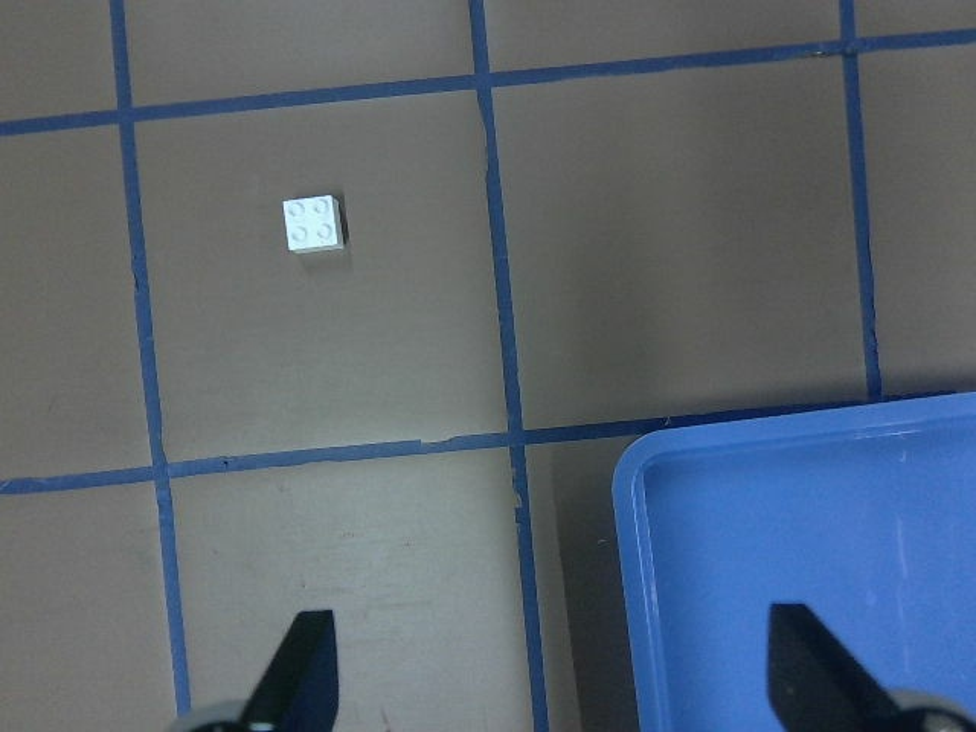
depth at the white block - 45.3 cm
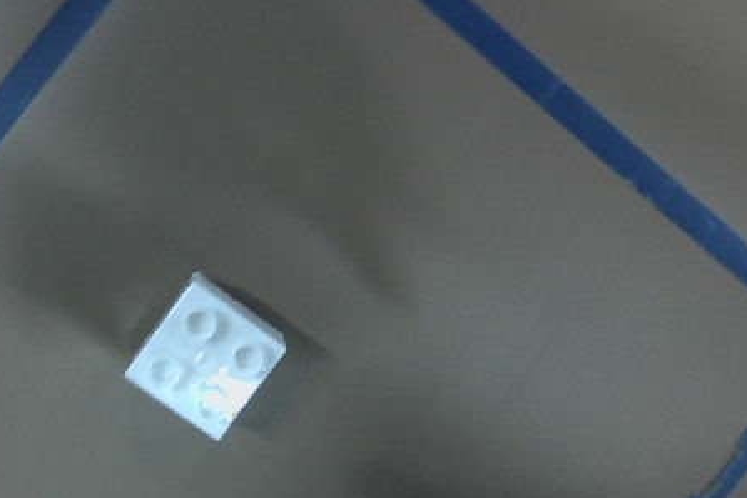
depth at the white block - 21.2 cm
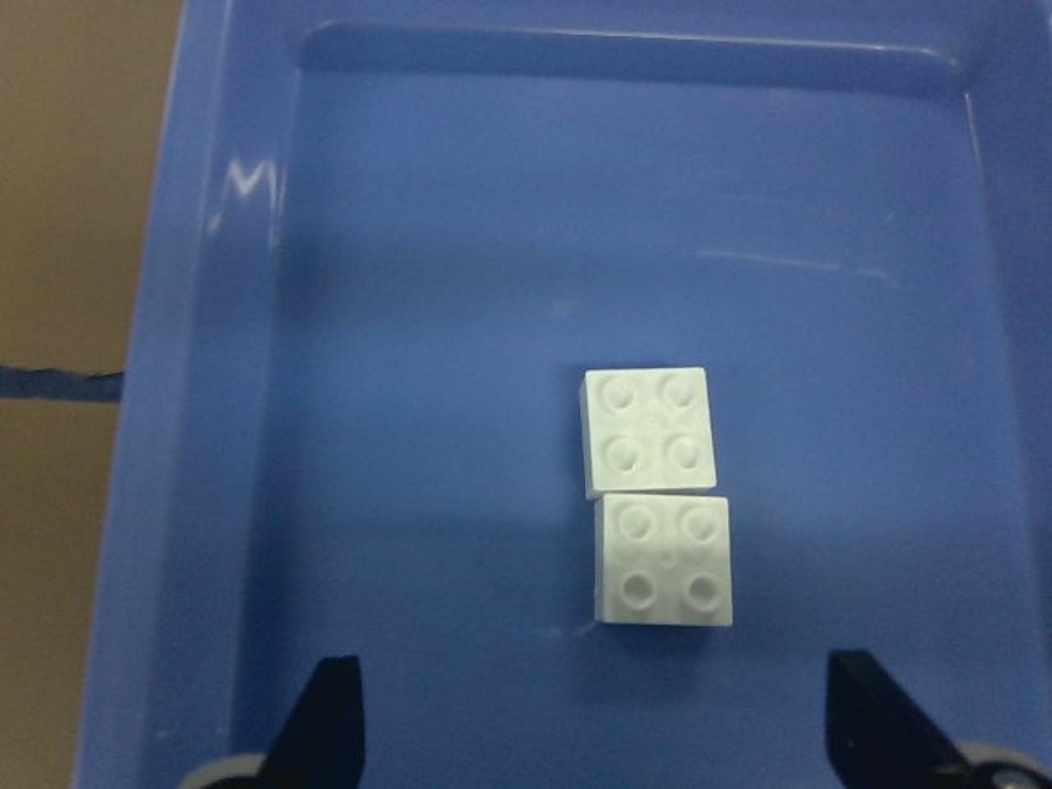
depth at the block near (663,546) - 21.7 cm
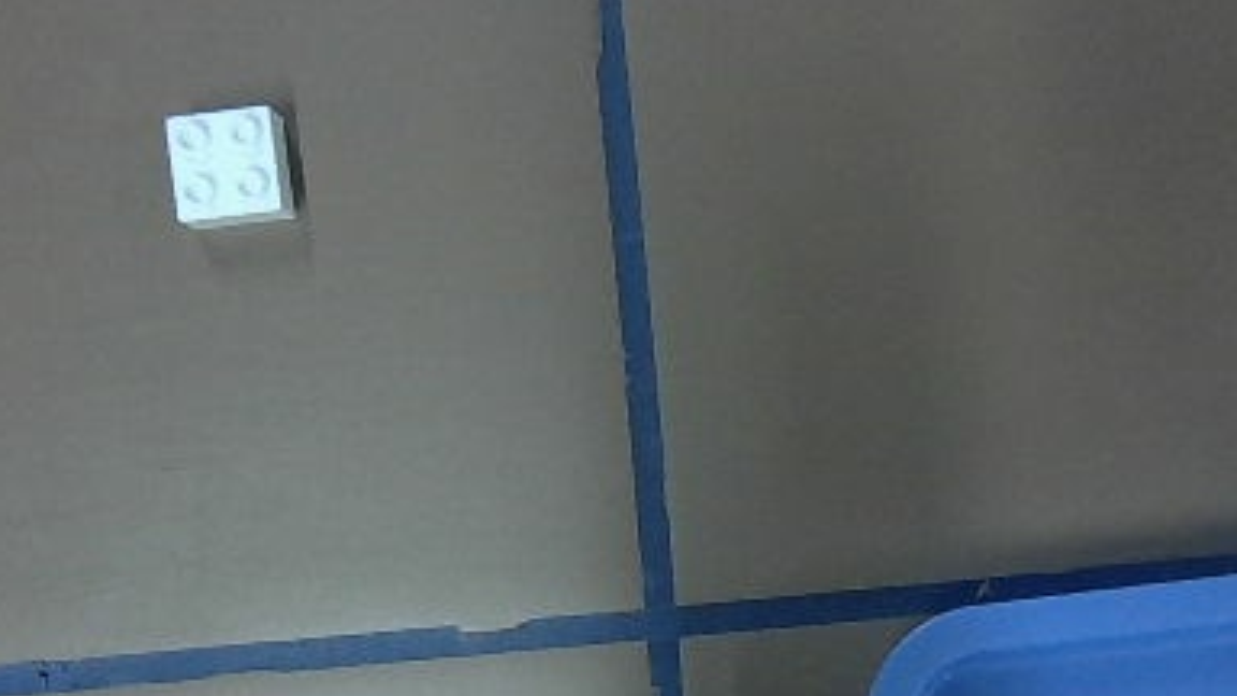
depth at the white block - 44.9 cm
